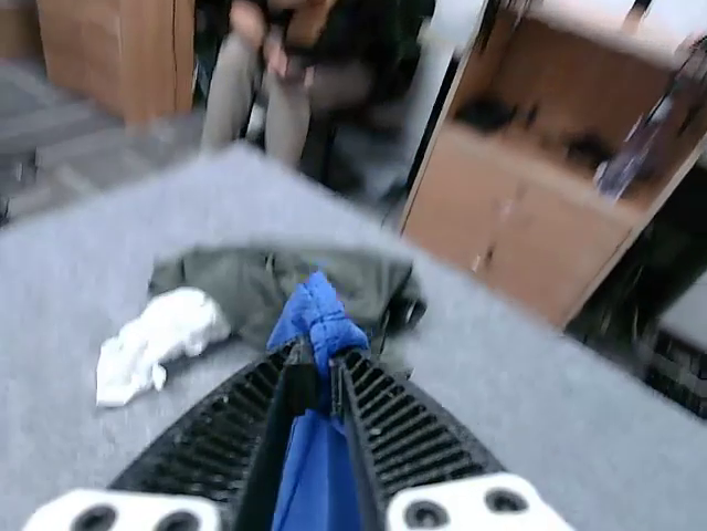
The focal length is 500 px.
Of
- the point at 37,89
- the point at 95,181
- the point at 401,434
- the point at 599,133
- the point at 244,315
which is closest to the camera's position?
the point at 401,434

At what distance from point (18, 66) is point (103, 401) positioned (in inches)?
88.15

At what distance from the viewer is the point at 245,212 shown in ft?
1.955

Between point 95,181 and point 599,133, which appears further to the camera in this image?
point 95,181

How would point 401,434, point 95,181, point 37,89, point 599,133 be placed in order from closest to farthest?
1. point 401,434
2. point 599,133
3. point 95,181
4. point 37,89

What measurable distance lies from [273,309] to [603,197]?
39.61 inches

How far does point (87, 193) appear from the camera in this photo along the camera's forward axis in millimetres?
1584

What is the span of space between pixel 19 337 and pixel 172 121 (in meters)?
1.651

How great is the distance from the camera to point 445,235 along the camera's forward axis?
1470 mm

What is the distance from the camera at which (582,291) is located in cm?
128.9

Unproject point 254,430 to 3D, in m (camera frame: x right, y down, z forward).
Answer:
(-0.016, 0.032, 0.093)

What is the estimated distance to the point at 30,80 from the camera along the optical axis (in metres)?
2.025

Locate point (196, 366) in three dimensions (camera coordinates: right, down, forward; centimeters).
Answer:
(-12.5, 9.4, 44.0)

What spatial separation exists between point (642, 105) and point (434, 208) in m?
0.553

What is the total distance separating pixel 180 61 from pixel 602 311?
1700 millimetres

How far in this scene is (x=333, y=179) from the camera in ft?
5.958

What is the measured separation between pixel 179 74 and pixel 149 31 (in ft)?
0.665

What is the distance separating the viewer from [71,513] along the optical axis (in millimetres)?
69

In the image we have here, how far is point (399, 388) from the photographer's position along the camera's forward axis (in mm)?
102

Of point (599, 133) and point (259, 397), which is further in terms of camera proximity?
point (599, 133)

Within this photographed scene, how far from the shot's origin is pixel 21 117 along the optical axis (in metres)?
1.829

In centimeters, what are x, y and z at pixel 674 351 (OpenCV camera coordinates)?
(96.5, 26.4, 145.0)

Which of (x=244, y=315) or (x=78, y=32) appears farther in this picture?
(x=78, y=32)
